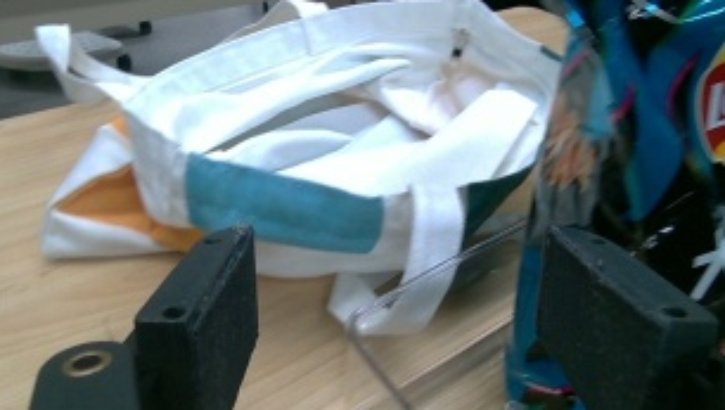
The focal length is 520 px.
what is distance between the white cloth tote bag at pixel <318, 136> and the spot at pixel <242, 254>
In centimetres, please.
31.9 cm
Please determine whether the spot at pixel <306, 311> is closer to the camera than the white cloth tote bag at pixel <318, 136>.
yes
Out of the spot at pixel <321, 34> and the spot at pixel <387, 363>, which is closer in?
the spot at pixel <387, 363>
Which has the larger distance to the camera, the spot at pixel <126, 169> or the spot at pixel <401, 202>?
the spot at pixel <126, 169>
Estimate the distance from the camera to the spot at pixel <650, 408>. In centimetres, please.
7.1 cm
